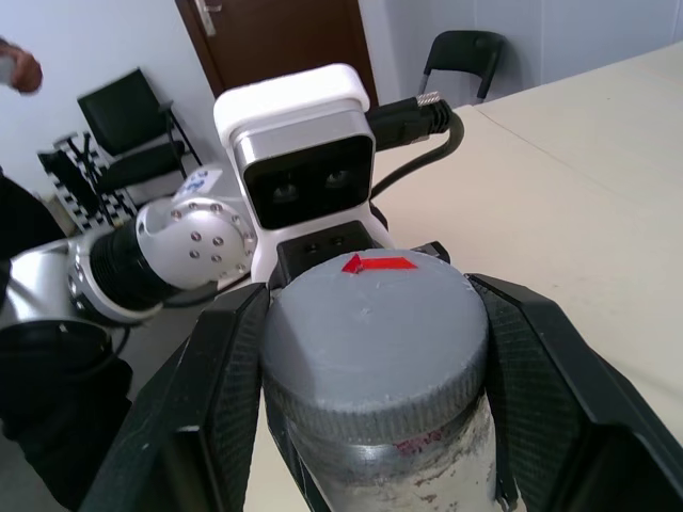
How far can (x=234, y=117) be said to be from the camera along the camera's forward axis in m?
0.127

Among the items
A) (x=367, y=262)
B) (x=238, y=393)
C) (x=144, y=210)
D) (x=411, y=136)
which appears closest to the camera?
(x=238, y=393)

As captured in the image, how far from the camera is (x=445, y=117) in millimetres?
163

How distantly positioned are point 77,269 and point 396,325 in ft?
0.748

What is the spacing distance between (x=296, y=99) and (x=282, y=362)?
0.081 m

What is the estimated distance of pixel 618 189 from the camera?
0.401m

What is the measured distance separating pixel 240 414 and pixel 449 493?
0.048 metres

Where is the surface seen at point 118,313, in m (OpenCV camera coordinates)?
(-0.127, 0.037, 0.250)

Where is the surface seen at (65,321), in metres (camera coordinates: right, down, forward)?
(-0.159, 0.042, 0.248)

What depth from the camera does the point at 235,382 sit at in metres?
0.068

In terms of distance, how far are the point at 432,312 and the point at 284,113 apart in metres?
0.077

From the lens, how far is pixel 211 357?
0.065m

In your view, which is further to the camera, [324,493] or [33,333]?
[33,333]

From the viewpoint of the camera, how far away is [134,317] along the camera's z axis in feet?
0.853

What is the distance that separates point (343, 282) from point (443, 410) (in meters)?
0.036

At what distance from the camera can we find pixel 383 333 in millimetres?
81

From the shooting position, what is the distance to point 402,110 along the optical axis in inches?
6.42

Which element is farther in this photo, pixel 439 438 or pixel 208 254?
pixel 208 254

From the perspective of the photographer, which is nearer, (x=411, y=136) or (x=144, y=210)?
(x=411, y=136)

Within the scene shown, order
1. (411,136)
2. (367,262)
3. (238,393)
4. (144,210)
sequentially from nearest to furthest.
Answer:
(238,393) < (367,262) < (411,136) < (144,210)

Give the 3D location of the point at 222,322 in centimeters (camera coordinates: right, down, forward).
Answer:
(-1.9, 1.3, 7.4)

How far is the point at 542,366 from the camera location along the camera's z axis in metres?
0.067

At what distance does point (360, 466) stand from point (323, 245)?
8.8 cm
